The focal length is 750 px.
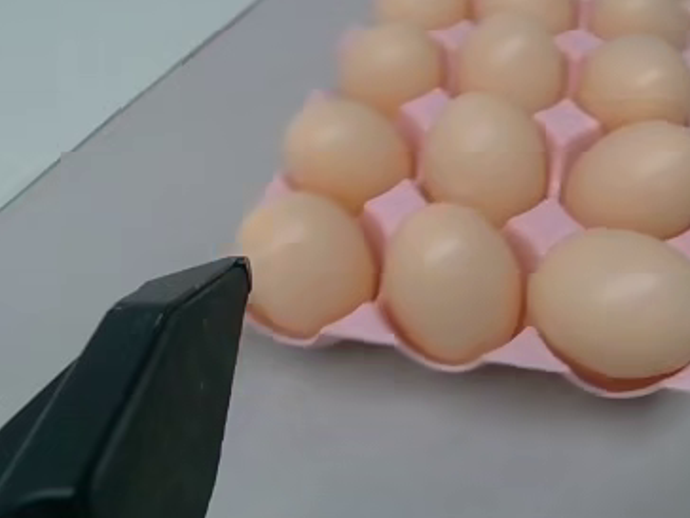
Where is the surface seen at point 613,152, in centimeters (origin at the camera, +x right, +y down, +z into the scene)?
(8.1, -3.2, 21.7)

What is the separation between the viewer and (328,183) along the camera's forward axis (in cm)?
23.6

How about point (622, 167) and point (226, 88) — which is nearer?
point (622, 167)

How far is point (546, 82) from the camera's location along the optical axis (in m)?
0.25

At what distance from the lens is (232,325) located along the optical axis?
0.323ft

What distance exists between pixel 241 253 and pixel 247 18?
200 mm

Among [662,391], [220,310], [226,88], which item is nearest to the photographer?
[220,310]

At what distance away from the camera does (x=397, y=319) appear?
20.3 cm

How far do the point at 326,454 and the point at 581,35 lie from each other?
179 millimetres

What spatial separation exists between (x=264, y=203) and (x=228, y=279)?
12.9cm

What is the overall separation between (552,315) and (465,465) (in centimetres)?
4.6

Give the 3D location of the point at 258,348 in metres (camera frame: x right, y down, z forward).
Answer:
(-0.026, 0.027, 0.235)

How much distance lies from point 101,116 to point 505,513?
24.4cm

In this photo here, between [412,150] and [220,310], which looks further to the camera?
[412,150]

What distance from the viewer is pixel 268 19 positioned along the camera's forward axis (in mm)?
372

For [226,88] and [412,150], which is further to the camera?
[226,88]

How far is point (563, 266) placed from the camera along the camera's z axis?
20.1cm

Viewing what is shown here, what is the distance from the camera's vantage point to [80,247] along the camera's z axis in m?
0.28

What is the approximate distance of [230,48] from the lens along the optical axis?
0.36m

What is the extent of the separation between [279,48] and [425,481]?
22.8 centimetres

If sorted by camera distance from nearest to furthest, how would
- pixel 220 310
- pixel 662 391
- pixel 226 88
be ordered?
1. pixel 220 310
2. pixel 662 391
3. pixel 226 88

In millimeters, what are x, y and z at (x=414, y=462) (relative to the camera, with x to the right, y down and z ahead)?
(19, 55, 201)

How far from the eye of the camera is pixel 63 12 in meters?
0.41
